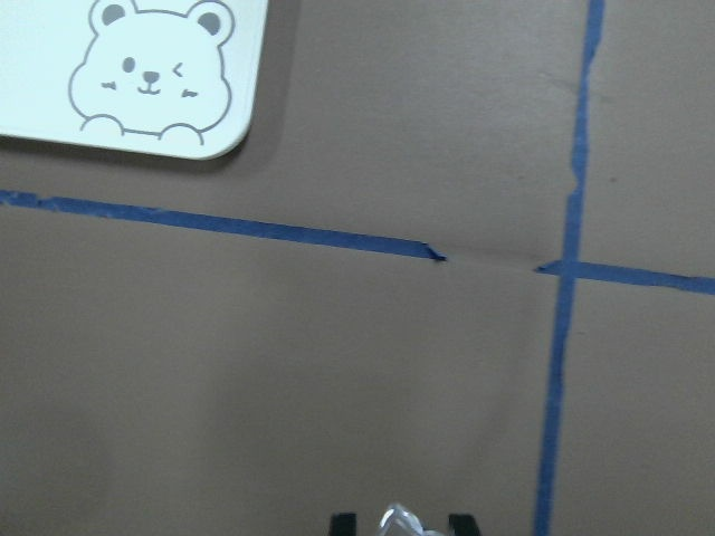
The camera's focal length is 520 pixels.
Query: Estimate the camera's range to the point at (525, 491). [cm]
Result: 30.7 cm.
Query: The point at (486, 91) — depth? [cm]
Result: 32.3 cm.
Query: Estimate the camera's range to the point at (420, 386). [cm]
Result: 31.6 cm.
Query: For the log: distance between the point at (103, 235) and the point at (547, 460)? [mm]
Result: 313 mm.
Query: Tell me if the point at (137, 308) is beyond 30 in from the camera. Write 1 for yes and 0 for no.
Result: 0
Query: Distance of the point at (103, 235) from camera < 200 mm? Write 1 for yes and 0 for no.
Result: 0
